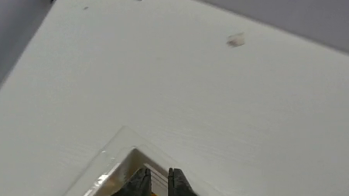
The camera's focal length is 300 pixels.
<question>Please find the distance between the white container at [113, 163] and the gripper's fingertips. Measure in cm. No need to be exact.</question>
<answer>9cm</answer>
